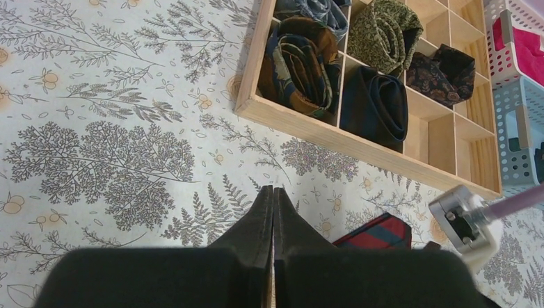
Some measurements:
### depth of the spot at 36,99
27.3 cm

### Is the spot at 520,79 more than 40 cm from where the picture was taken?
yes

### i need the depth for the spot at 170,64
33.6 cm

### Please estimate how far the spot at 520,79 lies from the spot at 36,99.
70.6 cm

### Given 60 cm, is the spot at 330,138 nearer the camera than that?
yes

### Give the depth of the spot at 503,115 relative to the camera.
52.9 cm

